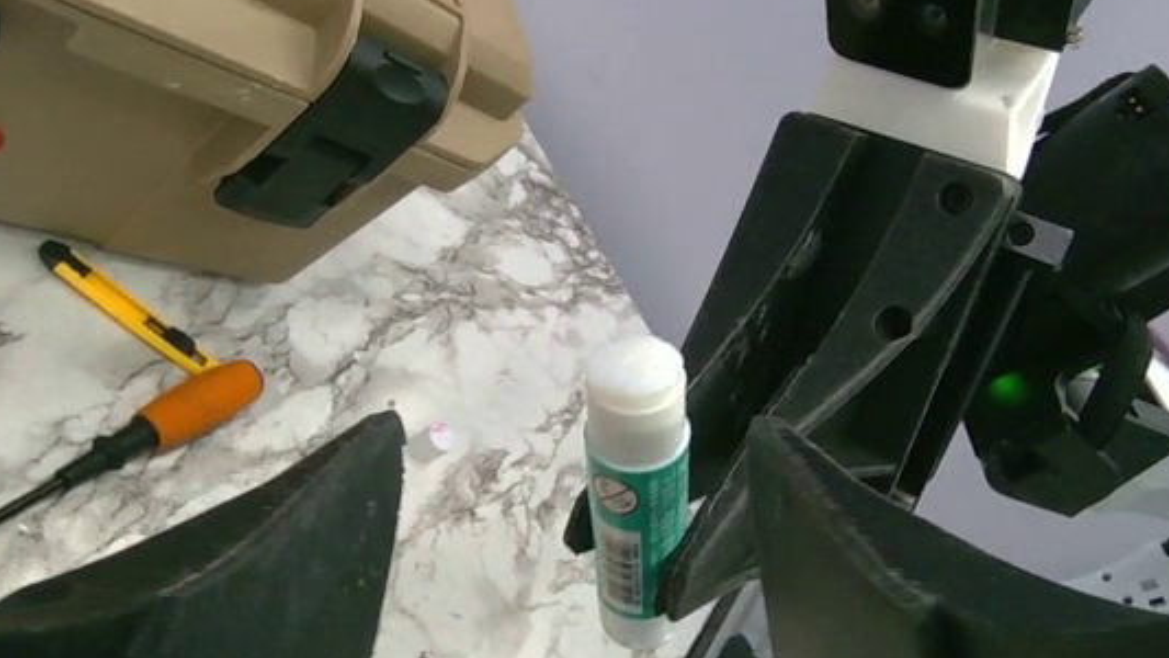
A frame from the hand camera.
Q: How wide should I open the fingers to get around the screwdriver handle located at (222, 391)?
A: Approximately 2.8 centimeters.
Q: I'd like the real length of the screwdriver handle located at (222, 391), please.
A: About 5.8 centimeters, I think.
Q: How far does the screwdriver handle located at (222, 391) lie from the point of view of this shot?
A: Looks like 41.9 centimeters.
